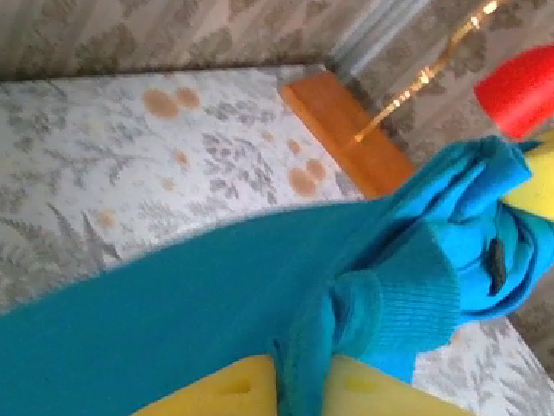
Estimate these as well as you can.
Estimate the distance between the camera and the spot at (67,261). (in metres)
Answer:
0.425 metres.
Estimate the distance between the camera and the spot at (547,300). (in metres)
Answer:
0.770 metres.
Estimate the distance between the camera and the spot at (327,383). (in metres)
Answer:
0.082 metres.
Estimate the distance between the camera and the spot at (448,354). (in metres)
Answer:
0.635 metres.
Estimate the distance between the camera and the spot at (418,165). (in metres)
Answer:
0.849 metres.
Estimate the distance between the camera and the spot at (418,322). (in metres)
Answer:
0.108 metres.
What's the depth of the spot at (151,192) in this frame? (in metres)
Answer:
0.510 metres.
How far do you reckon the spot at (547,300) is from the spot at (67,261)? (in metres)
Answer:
0.636 metres.
